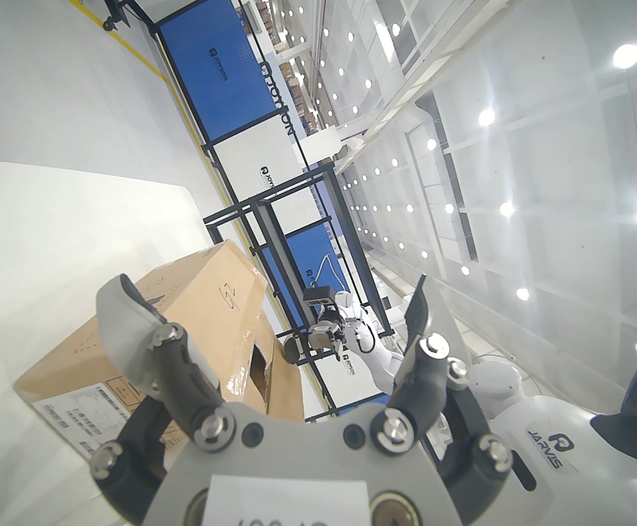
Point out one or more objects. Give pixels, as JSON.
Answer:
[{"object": "box", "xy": [214, 294]}]

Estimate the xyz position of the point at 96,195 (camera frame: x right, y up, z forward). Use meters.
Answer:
(-0.357, 0.124, 0.390)

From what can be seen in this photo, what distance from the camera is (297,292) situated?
1140mm

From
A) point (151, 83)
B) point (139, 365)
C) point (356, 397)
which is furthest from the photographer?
point (356, 397)

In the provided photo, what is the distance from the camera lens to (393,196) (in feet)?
20.820

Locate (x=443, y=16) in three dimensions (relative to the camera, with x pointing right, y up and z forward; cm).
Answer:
(204.6, 368.5, 315.1)

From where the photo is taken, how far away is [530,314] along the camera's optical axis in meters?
4.304

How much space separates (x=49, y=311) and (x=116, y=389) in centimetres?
15.5

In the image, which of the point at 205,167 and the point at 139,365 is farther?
the point at 205,167

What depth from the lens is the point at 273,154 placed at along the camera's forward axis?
2.878 m

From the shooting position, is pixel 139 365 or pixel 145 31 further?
pixel 145 31

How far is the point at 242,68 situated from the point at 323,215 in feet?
6.389

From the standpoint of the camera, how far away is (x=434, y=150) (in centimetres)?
478.5

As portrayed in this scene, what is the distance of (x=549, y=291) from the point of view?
3.859m

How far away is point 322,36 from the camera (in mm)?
4859

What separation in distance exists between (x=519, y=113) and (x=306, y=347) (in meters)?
4.928

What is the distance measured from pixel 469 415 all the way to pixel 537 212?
5.207 meters

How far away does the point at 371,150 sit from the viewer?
20.545 ft
